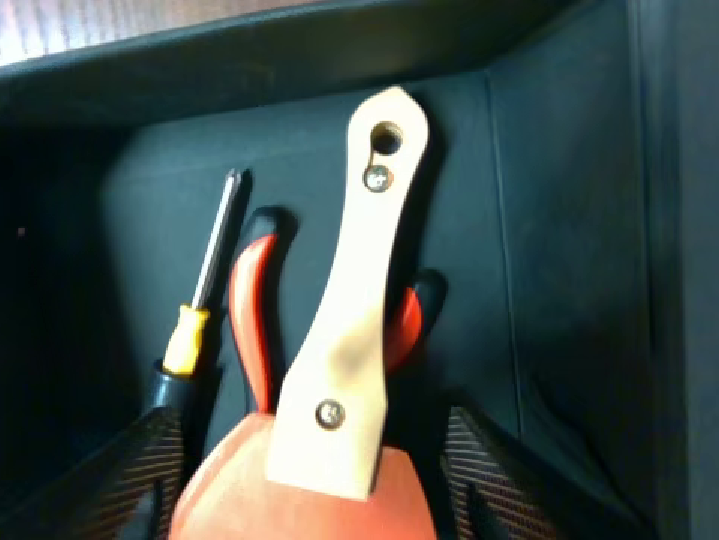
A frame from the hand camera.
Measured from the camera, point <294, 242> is 17.9 cm away.
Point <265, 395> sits 18.1 cm from the camera.
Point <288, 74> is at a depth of 12.8 cm.
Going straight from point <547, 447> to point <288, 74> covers 14.7 cm.
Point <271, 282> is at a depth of 18.1 cm.
